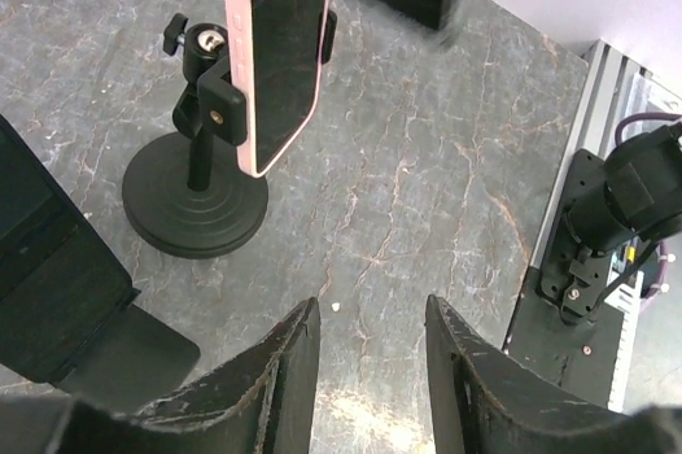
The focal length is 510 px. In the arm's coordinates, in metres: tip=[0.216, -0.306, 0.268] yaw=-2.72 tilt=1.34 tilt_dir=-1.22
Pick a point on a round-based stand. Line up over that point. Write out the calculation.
Round-based stand: pixel (187, 223)
Going straight down, the gripper lands at: (277, 417)
Offset right in the image ≈ -0.081 m
Offset up in the image ≈ 0.136 m
Image right, in the arm's axes = (cos(yaw), sin(yaw)) = (cos(-2.72), sin(-2.72)) = (-0.912, -0.409)
Image up, in the arm's axes = (-sin(yaw), cos(yaw)) = (0.409, -0.912)
Move = offset right × image right + offset up × image up = -0.081 × (-0.912, -0.409) + 0.136 × (0.409, -0.912) = (0.129, -0.091) m
Target = tip + move = (0.216, -0.306) + (0.129, -0.091) = (0.345, -0.397) m
Length of the move = √(0.129² + (-0.091)²) = 0.158 m
Lined up before moving (within 0.02 m)? 0.158 ≥ 0.02, so no
